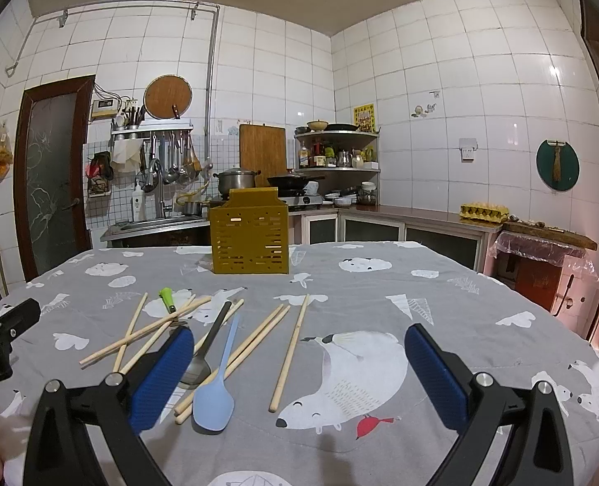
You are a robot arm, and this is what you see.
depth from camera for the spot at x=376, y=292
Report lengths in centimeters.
38.5 centimeters
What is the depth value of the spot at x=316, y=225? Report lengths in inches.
68.0 inches
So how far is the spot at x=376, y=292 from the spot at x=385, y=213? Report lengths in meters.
1.209 meters
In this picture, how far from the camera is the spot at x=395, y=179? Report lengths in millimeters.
2004 millimeters
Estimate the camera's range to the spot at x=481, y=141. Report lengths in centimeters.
133.9 centimeters
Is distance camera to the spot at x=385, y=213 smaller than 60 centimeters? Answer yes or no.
No
